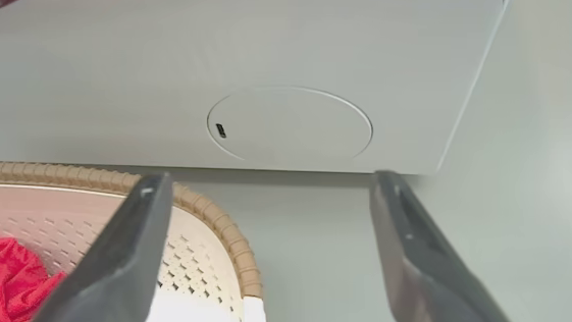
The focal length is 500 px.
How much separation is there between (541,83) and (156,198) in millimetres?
453

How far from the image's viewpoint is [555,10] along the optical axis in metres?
0.51

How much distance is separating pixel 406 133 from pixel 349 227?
9.7 centimetres

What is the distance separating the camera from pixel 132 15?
26.9 cm

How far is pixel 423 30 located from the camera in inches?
10.54

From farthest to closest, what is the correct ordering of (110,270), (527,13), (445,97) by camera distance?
1. (527,13)
2. (445,97)
3. (110,270)

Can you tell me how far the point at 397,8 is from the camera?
0.26 m

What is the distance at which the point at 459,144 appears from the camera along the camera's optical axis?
43.6cm

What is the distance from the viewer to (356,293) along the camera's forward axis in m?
0.38

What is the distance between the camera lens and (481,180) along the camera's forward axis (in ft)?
1.36

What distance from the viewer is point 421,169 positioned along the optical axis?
1.277ft

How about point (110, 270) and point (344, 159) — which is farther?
point (344, 159)

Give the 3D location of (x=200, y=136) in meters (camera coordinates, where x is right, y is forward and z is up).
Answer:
(-0.061, 0.366, 0.018)

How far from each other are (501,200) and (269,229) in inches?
7.38

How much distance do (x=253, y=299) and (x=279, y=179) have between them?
214 mm

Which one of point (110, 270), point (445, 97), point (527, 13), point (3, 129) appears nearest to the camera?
point (110, 270)

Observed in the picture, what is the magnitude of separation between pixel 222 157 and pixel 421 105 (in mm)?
154

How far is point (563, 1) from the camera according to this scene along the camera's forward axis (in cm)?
51.8

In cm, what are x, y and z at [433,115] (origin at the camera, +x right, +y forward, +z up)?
(9.6, 33.1, 2.9)

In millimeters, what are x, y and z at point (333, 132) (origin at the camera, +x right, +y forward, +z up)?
(33, 353, 19)

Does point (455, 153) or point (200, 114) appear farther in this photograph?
point (455, 153)

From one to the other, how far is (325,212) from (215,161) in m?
0.10
